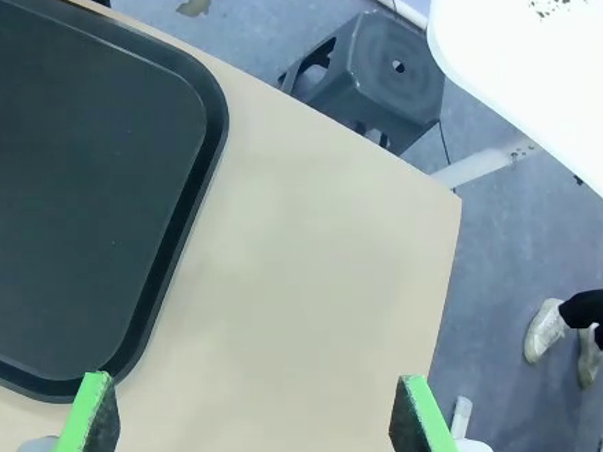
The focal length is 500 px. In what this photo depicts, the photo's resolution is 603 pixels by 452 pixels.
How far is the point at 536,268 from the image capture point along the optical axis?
175.7 cm

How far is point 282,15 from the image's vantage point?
4.888 feet

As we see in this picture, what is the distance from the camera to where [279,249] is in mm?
374

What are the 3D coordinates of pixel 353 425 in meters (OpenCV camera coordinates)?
(0.043, 0.157, 0.370)

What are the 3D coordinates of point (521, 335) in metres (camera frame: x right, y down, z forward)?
(0.802, 0.386, 1.650)

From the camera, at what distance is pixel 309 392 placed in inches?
14.16

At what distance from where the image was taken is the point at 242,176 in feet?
1.226

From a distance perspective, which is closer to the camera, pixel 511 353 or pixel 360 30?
pixel 360 30

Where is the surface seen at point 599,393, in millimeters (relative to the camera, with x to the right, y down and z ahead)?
(1342, 717, 1842)

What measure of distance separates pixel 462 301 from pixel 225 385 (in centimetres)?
135.7

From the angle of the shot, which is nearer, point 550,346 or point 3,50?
point 3,50

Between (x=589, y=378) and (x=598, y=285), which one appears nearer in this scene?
(x=589, y=378)

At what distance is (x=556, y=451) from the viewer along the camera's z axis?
165.4cm

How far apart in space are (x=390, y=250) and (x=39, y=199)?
0.281m

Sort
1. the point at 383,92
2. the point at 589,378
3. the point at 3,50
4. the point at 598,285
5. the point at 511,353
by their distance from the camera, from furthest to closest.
1. the point at 598,285
2. the point at 589,378
3. the point at 511,353
4. the point at 383,92
5. the point at 3,50

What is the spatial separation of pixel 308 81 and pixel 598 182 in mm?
907

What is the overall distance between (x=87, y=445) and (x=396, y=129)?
111.3 centimetres

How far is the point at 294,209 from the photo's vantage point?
0.387m

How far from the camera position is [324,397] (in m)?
0.364

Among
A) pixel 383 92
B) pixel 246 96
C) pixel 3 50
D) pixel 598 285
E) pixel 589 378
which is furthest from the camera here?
pixel 598 285

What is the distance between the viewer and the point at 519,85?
565mm

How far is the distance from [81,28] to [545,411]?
192.3 centimetres

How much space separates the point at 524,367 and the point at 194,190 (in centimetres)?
165.3
